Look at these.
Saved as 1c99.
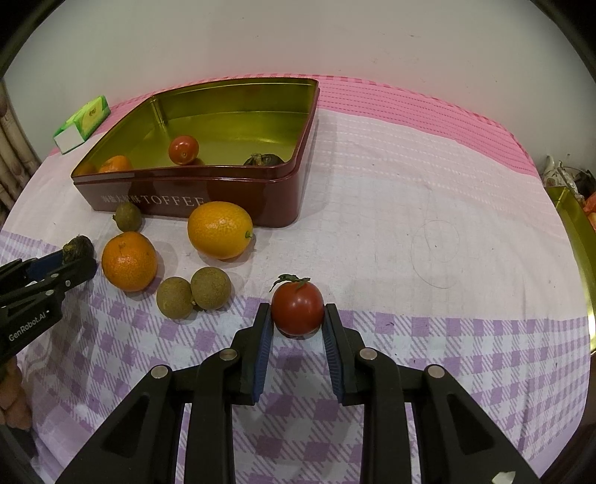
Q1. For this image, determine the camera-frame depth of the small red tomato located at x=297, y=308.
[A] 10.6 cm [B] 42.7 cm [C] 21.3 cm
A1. A

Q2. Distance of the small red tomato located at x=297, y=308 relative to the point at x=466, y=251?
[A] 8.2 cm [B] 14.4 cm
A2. B

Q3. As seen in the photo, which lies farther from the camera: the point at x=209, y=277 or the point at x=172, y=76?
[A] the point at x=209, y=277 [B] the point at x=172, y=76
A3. B

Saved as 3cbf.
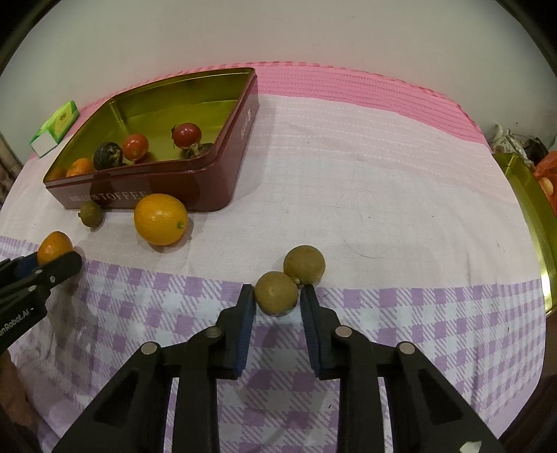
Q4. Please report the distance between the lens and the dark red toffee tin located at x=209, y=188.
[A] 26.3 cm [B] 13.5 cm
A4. B

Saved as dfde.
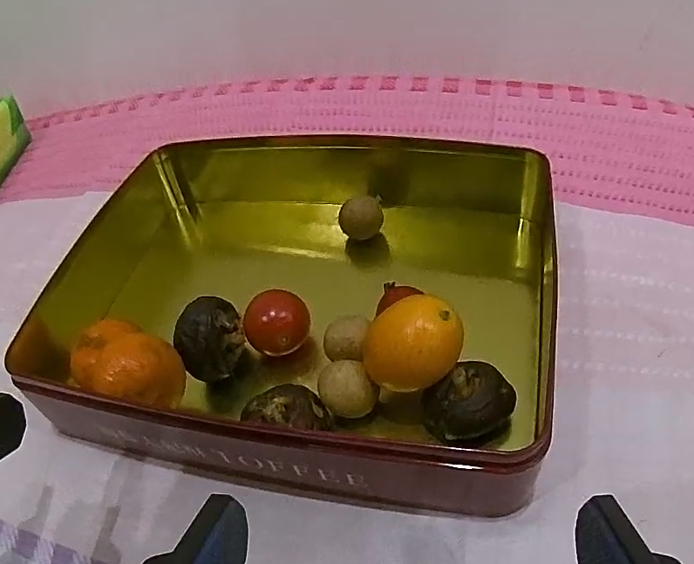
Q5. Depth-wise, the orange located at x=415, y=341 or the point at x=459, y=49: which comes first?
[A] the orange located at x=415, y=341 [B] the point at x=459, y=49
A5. A

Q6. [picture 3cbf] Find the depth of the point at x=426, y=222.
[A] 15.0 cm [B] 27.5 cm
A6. A

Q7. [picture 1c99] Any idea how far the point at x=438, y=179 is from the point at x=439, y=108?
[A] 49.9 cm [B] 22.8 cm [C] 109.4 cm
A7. B

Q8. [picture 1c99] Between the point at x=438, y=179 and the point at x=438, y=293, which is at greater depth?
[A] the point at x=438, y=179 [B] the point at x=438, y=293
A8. A

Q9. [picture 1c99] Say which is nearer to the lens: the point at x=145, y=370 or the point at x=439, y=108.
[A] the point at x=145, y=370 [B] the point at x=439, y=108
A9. A

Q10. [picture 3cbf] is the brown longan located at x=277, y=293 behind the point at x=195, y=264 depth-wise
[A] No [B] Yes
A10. A

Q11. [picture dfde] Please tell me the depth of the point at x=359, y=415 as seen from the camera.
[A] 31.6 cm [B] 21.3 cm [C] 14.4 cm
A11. B

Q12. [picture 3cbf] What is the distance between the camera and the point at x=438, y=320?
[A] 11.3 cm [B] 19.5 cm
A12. A

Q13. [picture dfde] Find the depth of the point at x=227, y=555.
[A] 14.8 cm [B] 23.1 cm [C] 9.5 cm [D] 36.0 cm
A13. C

